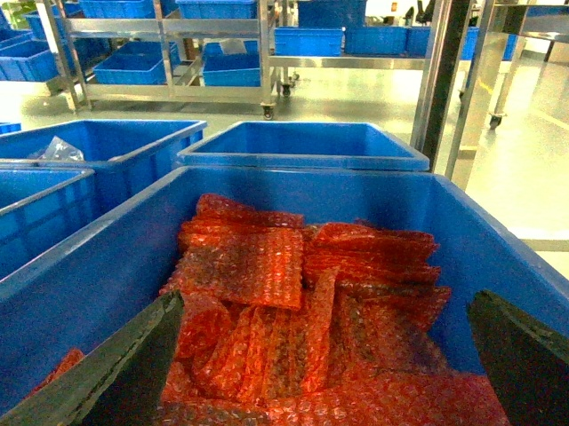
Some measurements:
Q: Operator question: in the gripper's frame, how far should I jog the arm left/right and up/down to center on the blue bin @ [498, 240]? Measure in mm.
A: right by 157, down by 88
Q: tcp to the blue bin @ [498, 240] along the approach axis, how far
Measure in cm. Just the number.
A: 16.8
